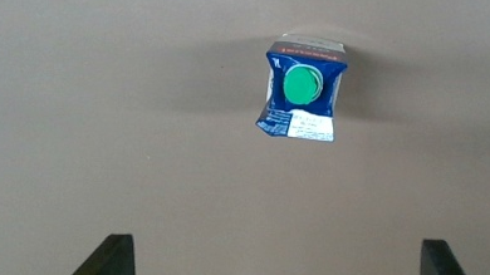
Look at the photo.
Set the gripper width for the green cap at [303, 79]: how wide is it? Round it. 3 cm.
